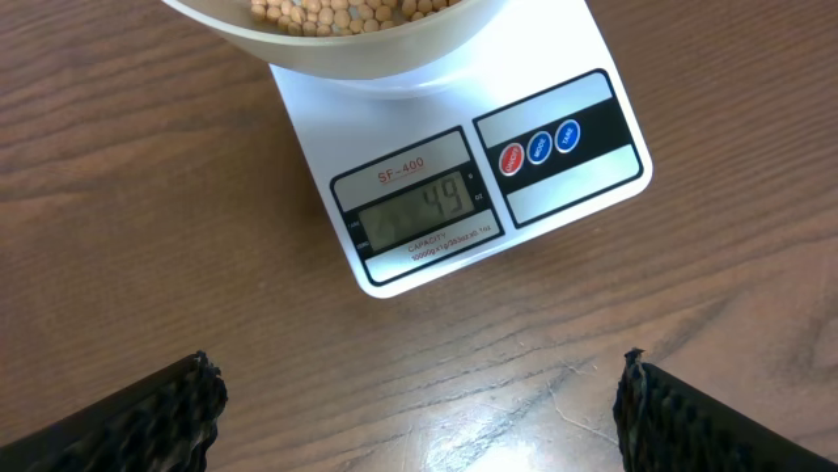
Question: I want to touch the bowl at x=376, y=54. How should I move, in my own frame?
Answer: Left 13mm, up 65mm and forward 69mm

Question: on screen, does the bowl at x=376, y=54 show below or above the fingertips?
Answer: Above

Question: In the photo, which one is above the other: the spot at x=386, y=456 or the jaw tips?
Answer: The jaw tips

